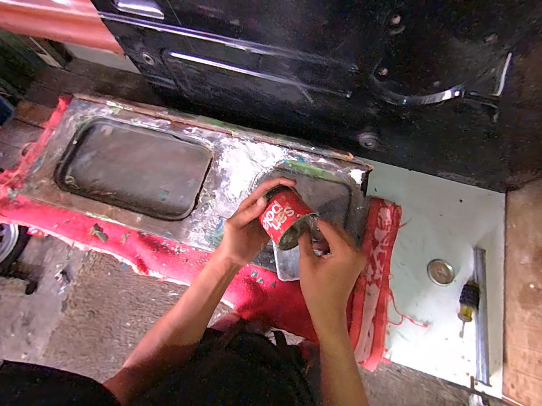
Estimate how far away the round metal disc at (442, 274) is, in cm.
66.5
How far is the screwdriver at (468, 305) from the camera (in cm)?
62.6
